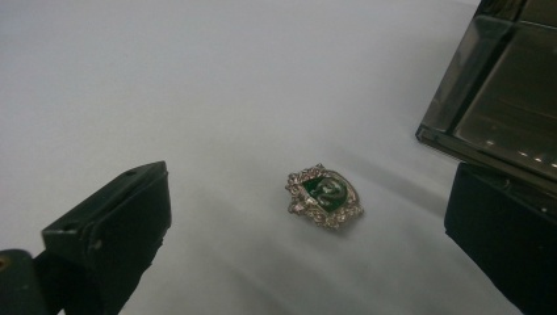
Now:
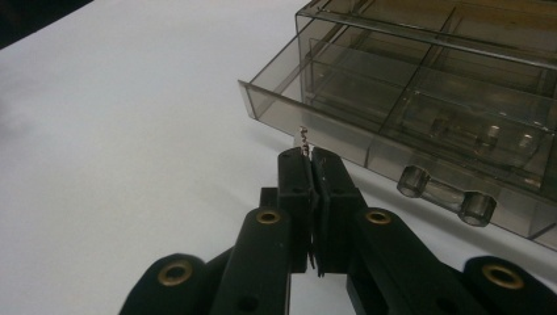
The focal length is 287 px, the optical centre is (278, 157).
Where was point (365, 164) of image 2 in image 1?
moved
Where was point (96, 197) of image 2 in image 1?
hidden
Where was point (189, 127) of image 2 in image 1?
[219, 131]
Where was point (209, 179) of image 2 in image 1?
[262, 228]
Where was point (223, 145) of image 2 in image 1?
[281, 165]
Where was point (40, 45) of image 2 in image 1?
out of view
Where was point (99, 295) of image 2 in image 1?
out of view
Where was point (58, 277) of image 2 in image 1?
out of view
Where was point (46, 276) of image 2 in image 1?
out of view
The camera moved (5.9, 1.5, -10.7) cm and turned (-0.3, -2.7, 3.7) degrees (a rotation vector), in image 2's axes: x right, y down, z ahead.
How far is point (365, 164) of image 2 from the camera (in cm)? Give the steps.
Match in image 1: it moved, so can't triangulate
Depth by eye ≈ 14.5 cm
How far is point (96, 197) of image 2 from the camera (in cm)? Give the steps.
Match in image 1: hidden, so can't triangulate
Depth by eye ≈ 24.5 cm
